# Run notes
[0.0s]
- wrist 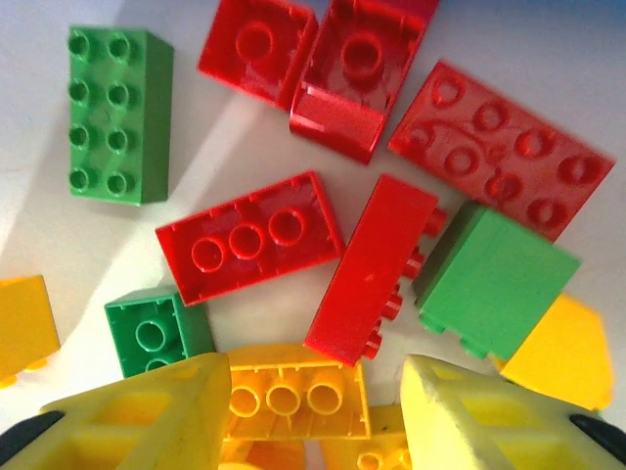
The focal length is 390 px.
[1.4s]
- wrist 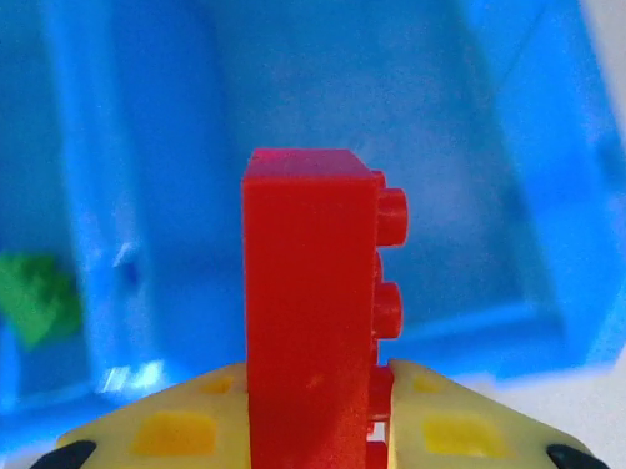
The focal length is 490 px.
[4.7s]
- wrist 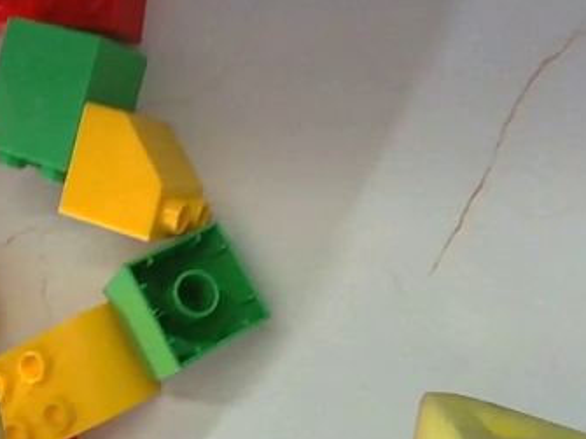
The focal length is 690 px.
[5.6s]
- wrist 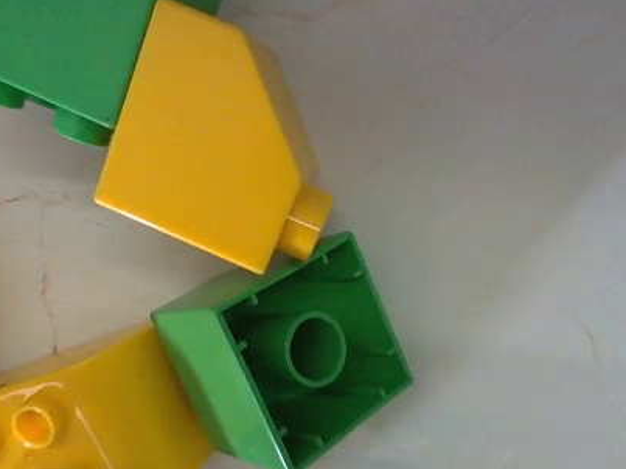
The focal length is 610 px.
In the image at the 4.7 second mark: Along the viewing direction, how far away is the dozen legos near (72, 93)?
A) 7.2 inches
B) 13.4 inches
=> A)
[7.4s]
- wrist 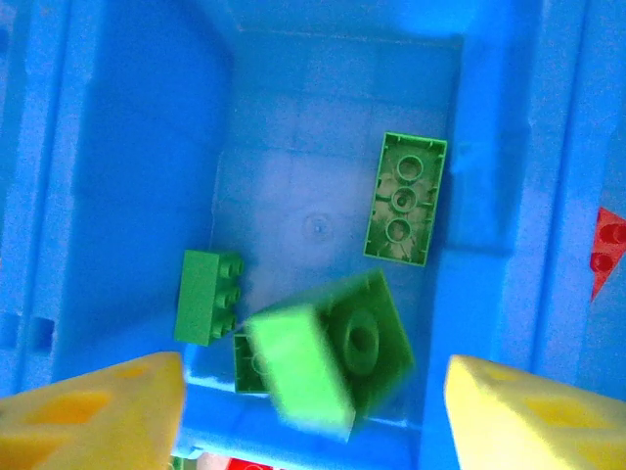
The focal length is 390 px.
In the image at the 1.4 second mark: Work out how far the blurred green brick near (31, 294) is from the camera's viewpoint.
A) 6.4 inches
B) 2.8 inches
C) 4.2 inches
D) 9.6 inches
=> D)
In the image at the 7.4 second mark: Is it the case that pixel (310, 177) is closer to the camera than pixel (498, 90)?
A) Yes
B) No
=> B)
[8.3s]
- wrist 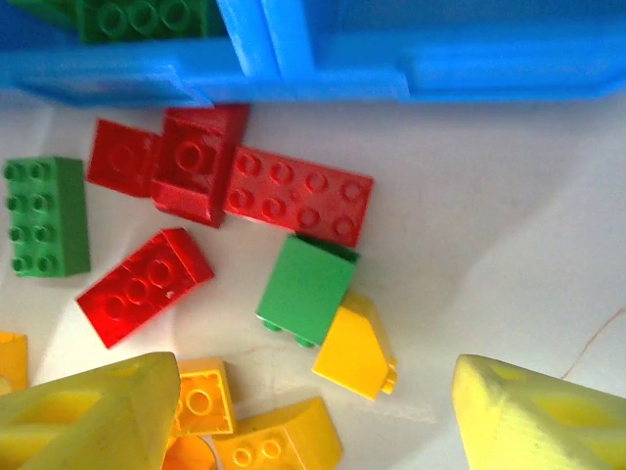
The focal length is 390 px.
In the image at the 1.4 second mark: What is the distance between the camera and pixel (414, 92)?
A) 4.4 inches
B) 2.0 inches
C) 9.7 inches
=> C)
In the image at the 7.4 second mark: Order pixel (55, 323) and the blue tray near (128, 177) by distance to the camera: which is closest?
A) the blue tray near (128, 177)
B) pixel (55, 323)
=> B)
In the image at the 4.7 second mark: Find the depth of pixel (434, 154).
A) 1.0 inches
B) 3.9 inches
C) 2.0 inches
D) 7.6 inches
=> D)
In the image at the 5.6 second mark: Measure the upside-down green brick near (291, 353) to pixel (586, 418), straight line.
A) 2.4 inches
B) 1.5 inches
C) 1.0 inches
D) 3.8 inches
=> A)
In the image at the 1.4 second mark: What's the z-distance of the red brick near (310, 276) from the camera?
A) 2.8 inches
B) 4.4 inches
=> A)
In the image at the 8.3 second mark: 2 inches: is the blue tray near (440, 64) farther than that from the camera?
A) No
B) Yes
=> B)
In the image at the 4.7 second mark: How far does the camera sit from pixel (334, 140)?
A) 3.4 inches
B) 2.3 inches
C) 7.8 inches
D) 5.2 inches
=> C)
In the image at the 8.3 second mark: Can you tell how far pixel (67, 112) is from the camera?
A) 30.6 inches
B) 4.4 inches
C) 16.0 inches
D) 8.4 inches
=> D)
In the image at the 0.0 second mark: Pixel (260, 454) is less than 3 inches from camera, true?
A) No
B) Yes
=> A)
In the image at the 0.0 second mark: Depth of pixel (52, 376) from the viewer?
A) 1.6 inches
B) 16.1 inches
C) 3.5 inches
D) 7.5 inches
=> D)
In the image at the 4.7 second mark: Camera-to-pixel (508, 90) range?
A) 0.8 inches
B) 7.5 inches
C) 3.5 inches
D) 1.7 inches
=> B)
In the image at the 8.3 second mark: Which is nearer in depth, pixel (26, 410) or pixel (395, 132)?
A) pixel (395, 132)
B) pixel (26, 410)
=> B)
